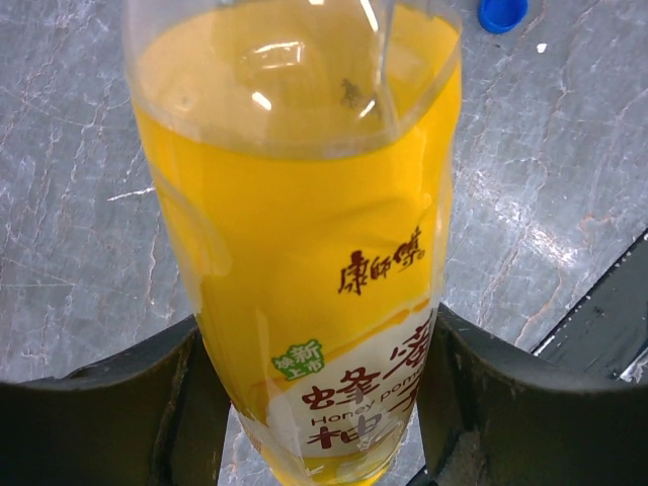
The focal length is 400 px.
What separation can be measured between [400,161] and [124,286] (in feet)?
1.010

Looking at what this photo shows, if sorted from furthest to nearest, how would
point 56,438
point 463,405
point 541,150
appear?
point 541,150 > point 463,405 > point 56,438

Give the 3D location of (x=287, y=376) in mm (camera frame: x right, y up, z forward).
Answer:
(-9, -27, 81)

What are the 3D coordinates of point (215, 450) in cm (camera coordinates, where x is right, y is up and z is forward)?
(-3.2, -5.7, 11.0)

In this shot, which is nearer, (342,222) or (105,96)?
(342,222)

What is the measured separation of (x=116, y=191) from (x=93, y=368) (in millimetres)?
264

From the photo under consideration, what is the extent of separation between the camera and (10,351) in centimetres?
32.5

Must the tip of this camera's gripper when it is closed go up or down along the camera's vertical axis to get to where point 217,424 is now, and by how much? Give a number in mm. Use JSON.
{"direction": "down", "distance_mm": 31}

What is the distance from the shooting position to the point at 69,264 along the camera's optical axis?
314mm

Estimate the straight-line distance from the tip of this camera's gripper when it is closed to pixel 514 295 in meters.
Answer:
0.215

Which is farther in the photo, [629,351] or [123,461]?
[629,351]

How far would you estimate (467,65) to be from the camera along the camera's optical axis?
286 mm

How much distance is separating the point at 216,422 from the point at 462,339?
7.1 cm

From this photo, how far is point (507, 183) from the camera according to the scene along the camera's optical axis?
296mm

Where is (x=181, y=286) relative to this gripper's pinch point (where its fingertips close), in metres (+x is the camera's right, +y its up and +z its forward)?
(-0.115, -0.014, 0.164)

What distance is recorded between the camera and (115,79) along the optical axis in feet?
0.968

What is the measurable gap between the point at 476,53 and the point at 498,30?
0.020 metres

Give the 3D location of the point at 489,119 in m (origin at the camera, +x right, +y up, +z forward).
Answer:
(0.117, 0.091, 0.290)

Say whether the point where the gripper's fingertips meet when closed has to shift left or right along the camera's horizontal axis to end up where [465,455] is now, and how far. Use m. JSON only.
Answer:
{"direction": "right", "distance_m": 0.031}

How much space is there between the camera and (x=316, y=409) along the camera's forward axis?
0.290ft

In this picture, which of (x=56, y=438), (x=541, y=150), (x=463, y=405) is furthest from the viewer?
(x=541, y=150)

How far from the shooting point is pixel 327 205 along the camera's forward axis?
0.213 feet

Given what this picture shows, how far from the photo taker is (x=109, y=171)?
0.996ft

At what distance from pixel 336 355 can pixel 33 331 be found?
34.8 cm

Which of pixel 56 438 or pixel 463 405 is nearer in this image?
pixel 56 438

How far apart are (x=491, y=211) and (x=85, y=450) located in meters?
0.294

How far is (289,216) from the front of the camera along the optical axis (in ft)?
0.213
